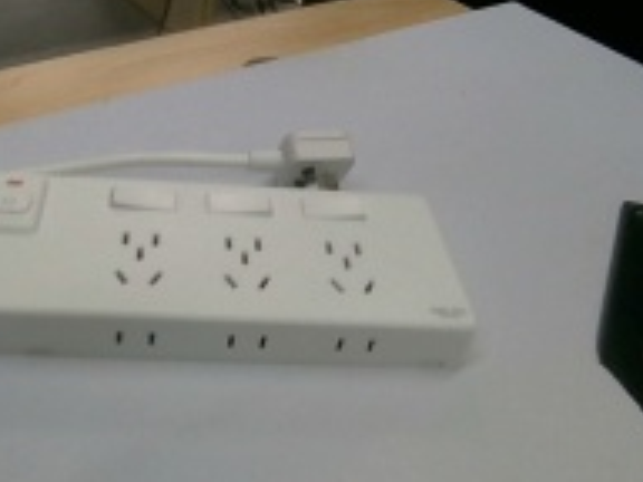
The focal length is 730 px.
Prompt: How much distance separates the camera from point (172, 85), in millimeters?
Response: 446mm.

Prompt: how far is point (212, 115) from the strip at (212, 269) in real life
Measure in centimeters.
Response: 16.0cm.

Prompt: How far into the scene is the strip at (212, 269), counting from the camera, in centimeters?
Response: 29.6cm.

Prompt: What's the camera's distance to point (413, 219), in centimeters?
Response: 34.7cm.

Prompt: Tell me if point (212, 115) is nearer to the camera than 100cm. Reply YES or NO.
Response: YES.

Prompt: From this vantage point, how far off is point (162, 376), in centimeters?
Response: 28.2cm.

